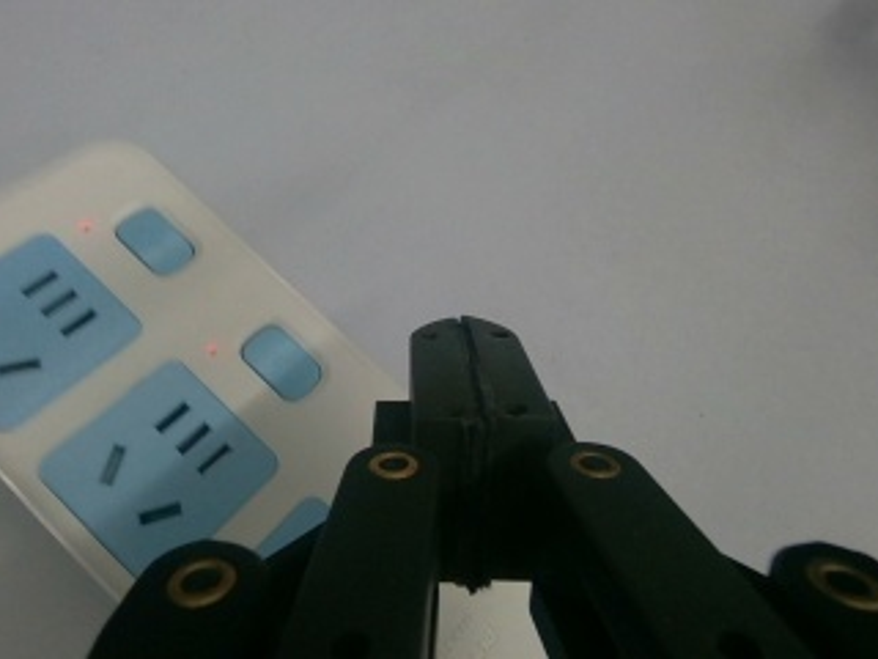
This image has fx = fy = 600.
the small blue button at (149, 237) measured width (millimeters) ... 10
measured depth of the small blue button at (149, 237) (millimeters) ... 139
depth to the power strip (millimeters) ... 125
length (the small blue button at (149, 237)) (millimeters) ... 17
